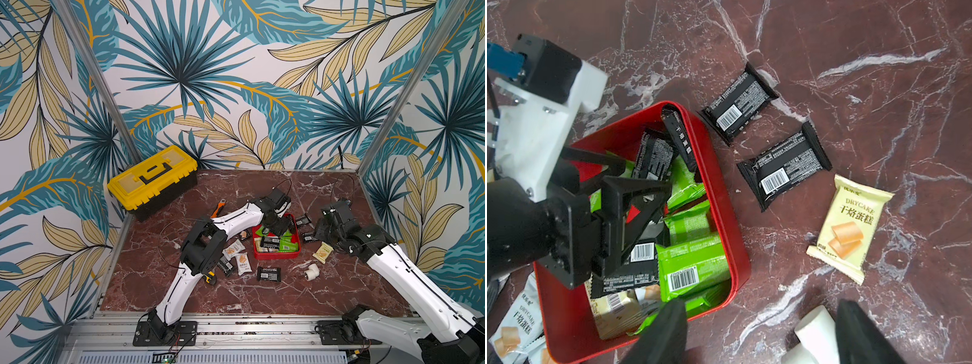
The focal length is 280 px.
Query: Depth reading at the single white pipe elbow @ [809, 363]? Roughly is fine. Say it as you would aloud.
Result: twenty-five centimetres
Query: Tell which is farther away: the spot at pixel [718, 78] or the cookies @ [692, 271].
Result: the spot at pixel [718, 78]
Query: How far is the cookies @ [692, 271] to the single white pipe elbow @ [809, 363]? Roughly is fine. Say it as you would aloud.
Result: twelve centimetres
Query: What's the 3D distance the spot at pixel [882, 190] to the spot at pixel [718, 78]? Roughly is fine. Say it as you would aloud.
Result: twenty-one centimetres
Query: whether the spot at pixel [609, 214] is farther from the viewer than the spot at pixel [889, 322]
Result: no
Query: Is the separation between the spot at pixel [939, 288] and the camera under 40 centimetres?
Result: yes
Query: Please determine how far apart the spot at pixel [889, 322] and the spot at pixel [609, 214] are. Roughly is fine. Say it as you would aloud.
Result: twenty-six centimetres
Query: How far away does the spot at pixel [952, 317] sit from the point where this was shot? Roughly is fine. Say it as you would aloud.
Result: twenty-four centimetres
